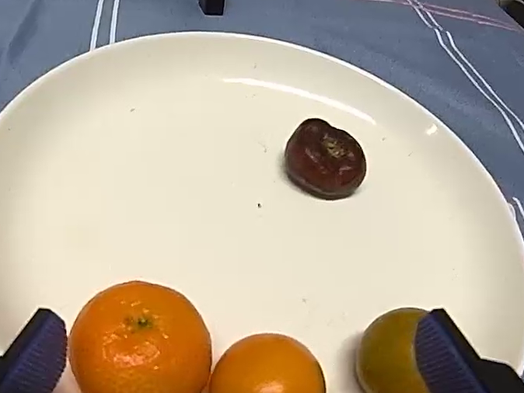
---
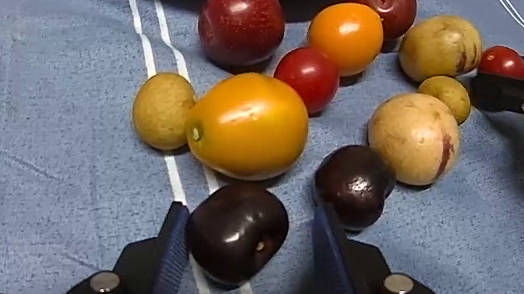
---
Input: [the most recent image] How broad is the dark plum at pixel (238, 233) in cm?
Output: Approx. 3.1cm
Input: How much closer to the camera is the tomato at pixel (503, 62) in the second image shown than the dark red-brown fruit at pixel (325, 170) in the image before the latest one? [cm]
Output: 6.0cm
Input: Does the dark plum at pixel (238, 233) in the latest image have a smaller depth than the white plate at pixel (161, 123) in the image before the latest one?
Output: Yes
